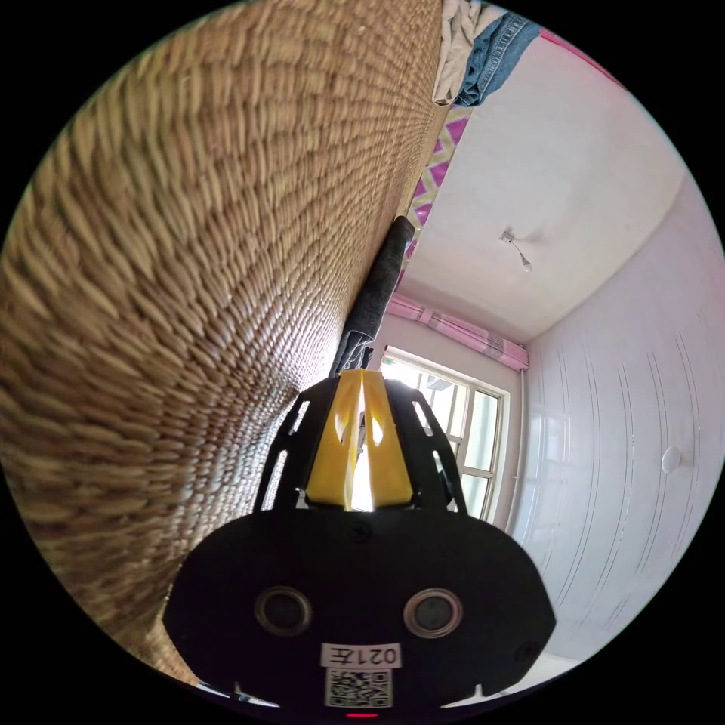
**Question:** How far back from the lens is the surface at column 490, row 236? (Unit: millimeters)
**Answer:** 1756 mm

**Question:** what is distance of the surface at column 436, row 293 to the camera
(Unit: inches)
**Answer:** 105.5 in

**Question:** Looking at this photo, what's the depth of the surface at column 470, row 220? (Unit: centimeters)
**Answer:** 169.4 cm

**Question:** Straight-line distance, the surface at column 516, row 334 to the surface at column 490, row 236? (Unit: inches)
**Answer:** 66.7 in

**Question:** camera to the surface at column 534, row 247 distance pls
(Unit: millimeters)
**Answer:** 1614 mm

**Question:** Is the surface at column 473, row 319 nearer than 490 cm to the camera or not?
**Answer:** yes

